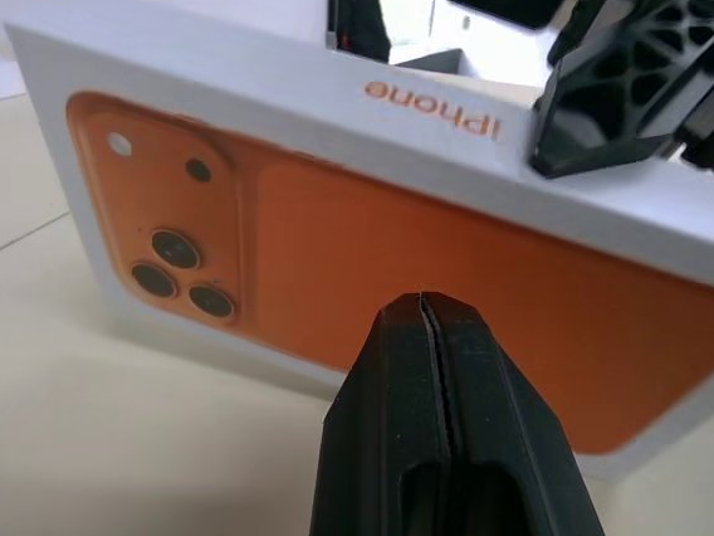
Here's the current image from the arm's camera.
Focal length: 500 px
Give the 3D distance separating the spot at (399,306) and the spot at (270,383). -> About 10.4 cm.
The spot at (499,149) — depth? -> About 10.1 cm.
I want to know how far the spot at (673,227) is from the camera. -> About 9.4 cm.
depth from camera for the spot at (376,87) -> About 10.8 cm.
